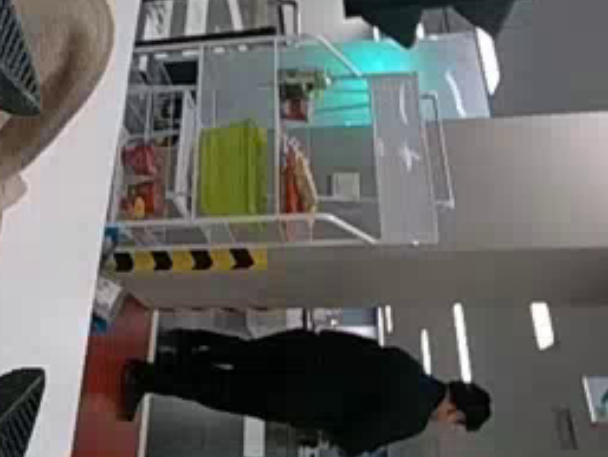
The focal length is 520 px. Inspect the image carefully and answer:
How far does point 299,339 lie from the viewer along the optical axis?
2557mm

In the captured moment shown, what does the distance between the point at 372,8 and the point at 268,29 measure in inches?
16.69

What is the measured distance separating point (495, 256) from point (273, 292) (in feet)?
3.58

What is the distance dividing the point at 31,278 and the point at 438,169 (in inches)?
82.74

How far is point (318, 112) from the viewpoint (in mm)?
2490

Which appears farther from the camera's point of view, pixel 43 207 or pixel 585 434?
pixel 585 434

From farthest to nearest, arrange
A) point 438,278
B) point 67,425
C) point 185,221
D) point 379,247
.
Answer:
point 438,278 → point 379,247 → point 185,221 → point 67,425

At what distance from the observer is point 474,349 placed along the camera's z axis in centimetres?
609.4

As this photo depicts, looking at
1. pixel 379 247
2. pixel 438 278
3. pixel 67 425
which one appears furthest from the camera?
pixel 438 278

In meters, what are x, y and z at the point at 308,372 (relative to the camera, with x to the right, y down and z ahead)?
(0.016, 0.670, 2.384)

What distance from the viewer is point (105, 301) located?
2122 mm

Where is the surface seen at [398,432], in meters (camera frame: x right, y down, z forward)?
(0.407, 0.891, 2.280)

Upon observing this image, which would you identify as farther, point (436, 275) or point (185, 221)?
point (436, 275)

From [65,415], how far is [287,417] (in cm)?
203.5

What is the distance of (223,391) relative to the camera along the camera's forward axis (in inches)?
98.19

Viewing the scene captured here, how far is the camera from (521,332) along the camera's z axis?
4.66m

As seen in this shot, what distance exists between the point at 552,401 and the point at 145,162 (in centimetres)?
369.0

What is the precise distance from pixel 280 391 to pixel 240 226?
1.01 meters

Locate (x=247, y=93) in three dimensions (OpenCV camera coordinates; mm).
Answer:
(-273, -633, 2414)

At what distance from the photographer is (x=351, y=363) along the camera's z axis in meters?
2.41

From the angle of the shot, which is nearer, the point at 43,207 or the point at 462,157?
the point at 43,207

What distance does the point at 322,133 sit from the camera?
100.60 inches

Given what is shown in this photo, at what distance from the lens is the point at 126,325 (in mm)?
2683
